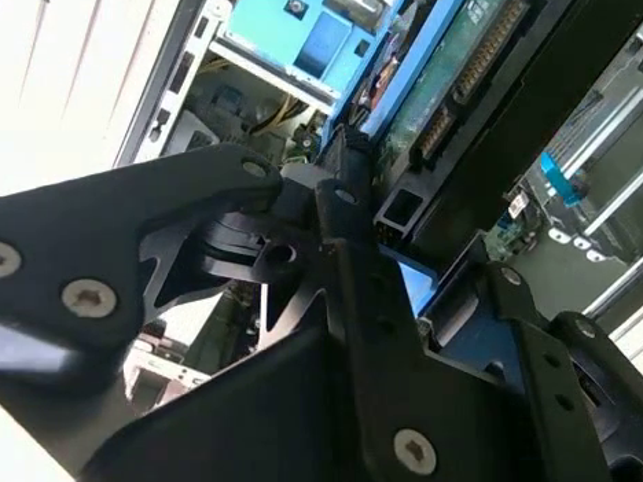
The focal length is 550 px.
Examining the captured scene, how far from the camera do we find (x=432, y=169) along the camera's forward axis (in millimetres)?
120

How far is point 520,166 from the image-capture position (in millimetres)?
116

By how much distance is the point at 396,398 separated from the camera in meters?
0.071

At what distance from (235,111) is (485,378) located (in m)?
0.430

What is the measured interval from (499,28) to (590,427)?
2.93 inches

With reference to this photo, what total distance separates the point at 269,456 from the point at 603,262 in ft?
1.315

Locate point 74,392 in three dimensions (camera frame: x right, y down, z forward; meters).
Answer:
(-0.029, 0.018, 0.068)

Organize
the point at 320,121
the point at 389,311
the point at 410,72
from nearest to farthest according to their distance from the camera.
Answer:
the point at 389,311 → the point at 410,72 → the point at 320,121

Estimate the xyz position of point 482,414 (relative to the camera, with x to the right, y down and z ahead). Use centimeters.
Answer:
(2.5, 2.7, 8.3)

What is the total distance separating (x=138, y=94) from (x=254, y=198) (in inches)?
9.40

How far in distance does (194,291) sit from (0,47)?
0.490 m

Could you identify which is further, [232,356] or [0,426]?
[232,356]

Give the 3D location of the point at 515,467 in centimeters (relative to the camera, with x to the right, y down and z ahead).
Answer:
(2.8, 3.2, 7.7)

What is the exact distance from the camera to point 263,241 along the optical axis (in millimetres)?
110

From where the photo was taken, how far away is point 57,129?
20.71 inches

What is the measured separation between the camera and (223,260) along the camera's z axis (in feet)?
0.354

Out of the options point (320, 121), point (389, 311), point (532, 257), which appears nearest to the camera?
point (389, 311)

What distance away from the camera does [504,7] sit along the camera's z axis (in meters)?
0.102

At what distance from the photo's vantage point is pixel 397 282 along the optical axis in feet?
0.307

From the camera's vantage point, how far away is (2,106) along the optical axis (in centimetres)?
51.6

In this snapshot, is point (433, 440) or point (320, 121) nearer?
point (433, 440)

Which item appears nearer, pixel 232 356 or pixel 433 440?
pixel 433 440

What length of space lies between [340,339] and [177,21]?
256 mm
